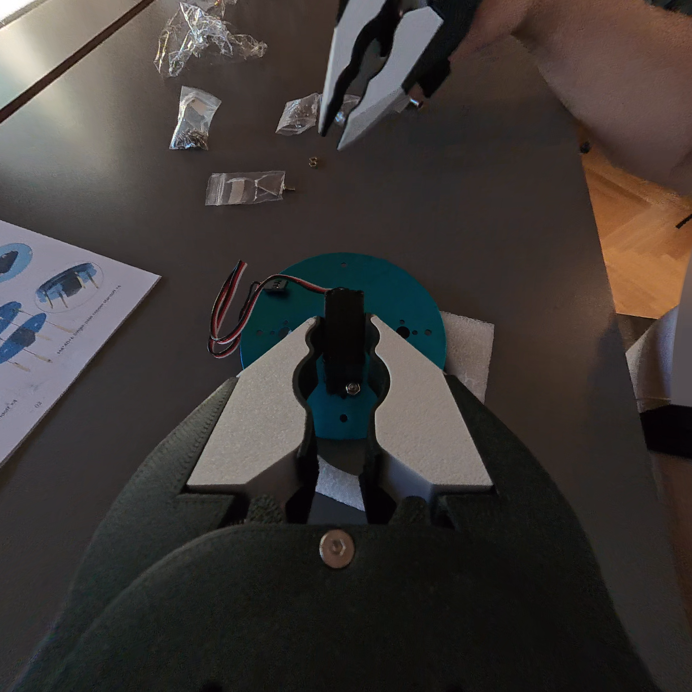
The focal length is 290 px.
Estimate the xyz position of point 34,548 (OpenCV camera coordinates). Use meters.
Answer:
(-0.151, 0.098, 0.140)

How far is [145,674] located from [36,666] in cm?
1.9

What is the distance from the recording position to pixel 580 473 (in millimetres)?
149

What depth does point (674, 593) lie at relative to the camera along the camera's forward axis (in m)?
0.128

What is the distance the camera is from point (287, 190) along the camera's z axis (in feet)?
0.817

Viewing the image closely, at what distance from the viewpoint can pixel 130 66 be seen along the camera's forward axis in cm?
35.6

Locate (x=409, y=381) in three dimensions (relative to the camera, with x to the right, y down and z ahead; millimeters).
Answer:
(20, 11, 93)

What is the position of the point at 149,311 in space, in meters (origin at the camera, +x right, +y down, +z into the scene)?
(-0.135, -0.024, 0.200)

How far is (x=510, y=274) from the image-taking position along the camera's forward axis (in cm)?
20.6

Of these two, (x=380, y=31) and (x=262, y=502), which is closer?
(x=262, y=502)

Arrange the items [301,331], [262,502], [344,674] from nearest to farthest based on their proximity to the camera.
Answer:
[344,674] < [262,502] < [301,331]

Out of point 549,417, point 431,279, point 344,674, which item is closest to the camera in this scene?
point 344,674

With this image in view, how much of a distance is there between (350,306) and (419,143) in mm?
229

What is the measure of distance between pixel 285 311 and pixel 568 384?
0.173 metres

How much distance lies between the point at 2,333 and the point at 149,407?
0.124 meters

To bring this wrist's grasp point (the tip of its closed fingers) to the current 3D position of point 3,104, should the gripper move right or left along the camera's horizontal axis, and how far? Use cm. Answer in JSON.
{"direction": "left", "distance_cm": 38.2}

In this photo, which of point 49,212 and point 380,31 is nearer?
point 380,31

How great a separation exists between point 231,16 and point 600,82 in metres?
0.476

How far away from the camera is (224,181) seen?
25.4cm

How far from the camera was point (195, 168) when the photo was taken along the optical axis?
0.874ft

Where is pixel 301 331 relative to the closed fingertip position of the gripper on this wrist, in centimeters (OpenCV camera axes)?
(-1.8, 0.8, -3.3)

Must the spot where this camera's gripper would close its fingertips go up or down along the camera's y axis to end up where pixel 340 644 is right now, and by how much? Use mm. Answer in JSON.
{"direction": "down", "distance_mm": 56}

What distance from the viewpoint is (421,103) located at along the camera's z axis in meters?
0.297

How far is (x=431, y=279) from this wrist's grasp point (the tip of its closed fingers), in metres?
0.087

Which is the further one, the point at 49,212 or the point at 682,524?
the point at 49,212

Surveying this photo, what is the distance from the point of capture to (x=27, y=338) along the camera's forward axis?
0.192 m

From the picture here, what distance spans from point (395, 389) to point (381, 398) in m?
0.013
